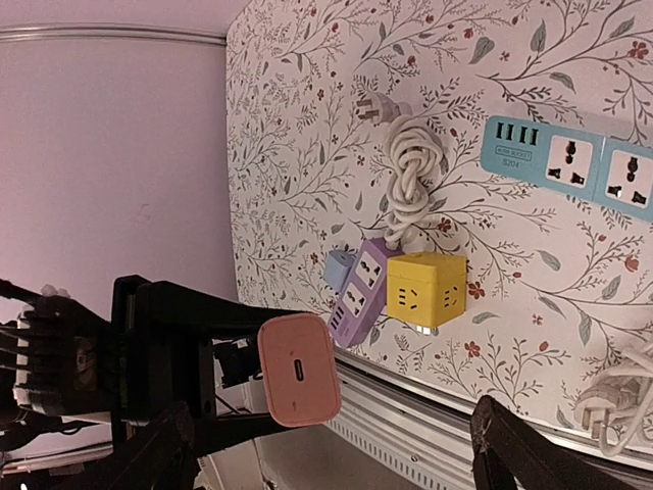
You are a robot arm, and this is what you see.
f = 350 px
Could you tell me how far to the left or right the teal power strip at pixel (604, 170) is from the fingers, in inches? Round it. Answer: 8 in right to line up with the teal power strip at pixel (604, 170).
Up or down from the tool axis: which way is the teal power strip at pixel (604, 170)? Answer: For pointing at the teal power strip at pixel (604, 170), the required vertical shift in the end effector's frame is up.
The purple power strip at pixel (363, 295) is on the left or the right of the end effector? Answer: Looks like right.
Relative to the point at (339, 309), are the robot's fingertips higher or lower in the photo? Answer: In the photo, the robot's fingertips appear lower than the point at (339, 309).
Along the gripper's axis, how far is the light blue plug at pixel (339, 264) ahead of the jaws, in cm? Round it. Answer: Roughly 34 cm ahead of the tips.
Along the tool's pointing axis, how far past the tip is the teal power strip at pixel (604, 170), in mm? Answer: Estimated 127 mm.
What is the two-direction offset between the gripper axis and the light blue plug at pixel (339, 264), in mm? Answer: The alignment correction needed for the light blue plug at pixel (339, 264) in the end effector's frame is 15 mm right and 127 mm down.
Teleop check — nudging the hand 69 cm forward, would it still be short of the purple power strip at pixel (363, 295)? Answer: No.
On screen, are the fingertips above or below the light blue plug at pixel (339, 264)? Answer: The fingertips appear below the light blue plug at pixel (339, 264) in the 2D image.
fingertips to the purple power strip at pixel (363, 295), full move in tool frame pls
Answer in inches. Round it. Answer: In the end effector's own frame, reaching the purple power strip at pixel (363, 295) takes a move of 2 in right, 6 in down and 11 in forward.
